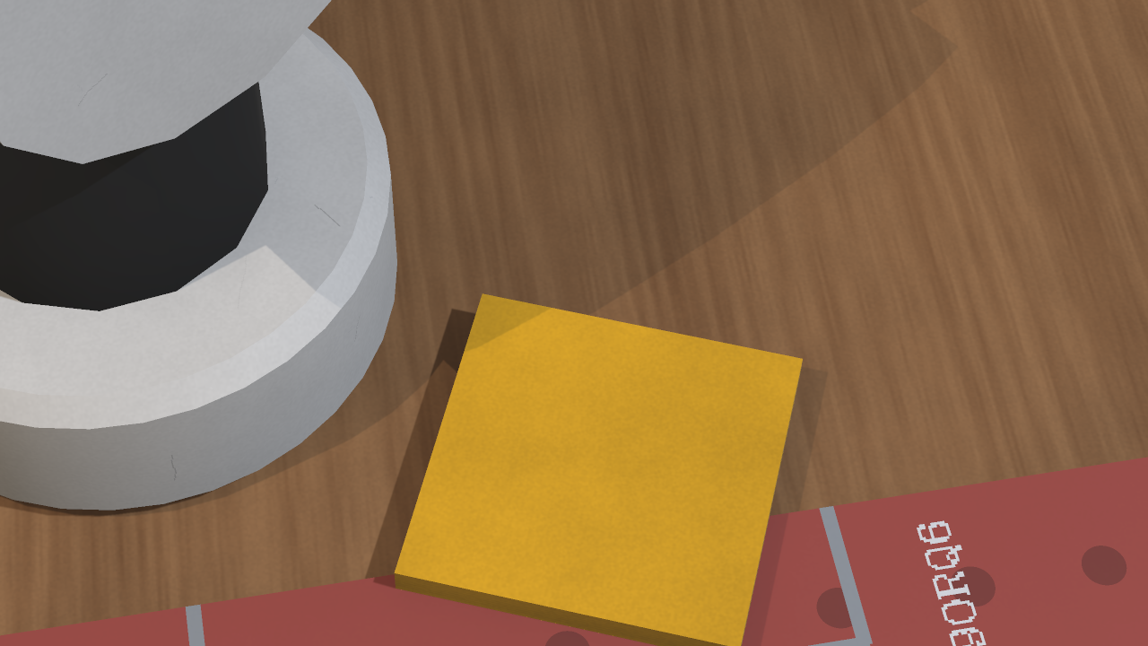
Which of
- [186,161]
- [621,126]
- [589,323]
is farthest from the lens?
[621,126]

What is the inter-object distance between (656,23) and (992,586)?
0.14 metres

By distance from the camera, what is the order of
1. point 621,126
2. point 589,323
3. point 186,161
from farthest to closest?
point 621,126
point 589,323
point 186,161

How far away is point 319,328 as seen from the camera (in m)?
0.41

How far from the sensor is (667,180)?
46.9cm

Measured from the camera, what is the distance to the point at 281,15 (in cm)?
35.8

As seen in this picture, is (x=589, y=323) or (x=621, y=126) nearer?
(x=589, y=323)

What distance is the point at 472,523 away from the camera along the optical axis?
414mm

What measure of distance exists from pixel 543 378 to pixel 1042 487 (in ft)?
0.30

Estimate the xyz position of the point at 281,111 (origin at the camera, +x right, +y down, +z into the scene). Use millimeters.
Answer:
(-53, -38, 432)

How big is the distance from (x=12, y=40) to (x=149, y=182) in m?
0.07

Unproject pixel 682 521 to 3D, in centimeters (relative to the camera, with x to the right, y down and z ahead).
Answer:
(1.9, 3.5, 41.5)

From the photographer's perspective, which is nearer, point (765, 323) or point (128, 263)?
point (128, 263)

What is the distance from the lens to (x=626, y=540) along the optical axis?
413 mm

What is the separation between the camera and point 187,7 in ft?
1.11

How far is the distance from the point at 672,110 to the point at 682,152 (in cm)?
1.1

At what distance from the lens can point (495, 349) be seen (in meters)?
0.43

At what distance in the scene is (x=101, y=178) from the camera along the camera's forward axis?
0.38 metres

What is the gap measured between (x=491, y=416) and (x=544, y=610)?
3.9 centimetres

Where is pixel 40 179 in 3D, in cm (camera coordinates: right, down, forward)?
(-8.5, -2.3, 37.7)

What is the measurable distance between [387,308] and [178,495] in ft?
0.17

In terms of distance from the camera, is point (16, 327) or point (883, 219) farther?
point (883, 219)

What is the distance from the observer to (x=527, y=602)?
40.6 cm
